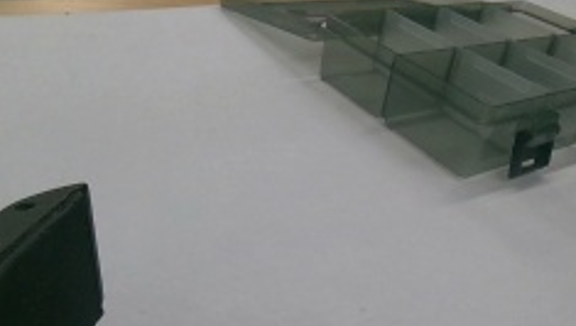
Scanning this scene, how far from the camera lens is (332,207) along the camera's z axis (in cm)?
23.0

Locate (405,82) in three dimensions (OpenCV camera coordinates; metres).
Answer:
(0.061, -0.042, 0.276)

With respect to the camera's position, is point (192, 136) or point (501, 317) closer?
point (501, 317)

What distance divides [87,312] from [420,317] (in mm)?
125

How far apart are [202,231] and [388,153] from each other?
0.113 meters

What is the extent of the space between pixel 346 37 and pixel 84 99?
14.8cm

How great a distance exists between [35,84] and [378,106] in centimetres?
18.7

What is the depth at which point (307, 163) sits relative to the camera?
257 mm

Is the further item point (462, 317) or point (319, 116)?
point (319, 116)

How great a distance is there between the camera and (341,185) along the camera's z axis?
0.244m

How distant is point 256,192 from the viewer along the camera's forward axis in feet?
0.759

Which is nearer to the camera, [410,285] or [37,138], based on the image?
[410,285]

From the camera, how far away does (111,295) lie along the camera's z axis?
17.4 centimetres

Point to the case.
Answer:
(486, 82)

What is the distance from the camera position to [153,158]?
0.245m

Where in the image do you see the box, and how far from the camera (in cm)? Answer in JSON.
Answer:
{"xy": [471, 131], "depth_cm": 24.8}

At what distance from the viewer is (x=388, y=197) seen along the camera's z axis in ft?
0.789

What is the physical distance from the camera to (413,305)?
0.607 feet

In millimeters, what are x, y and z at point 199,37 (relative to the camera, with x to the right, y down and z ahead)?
(-61, -86, 376)
